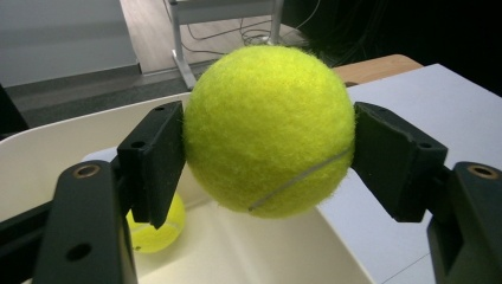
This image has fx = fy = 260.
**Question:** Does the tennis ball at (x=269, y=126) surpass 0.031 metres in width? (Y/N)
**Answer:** Y

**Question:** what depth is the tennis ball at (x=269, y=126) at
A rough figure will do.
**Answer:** 9 centimetres

